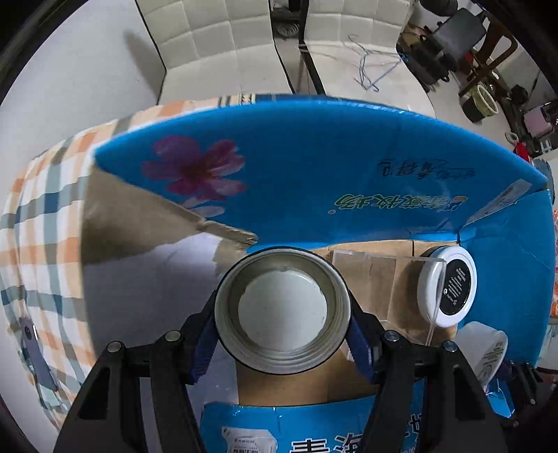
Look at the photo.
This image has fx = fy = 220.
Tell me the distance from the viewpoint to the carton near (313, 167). About 86 mm.
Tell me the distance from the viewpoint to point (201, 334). About 75 mm.
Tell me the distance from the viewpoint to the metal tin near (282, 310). About 91 mm.
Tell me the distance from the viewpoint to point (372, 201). About 112 mm.
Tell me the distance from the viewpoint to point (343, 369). About 159 mm.
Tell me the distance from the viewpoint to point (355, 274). About 164 mm.
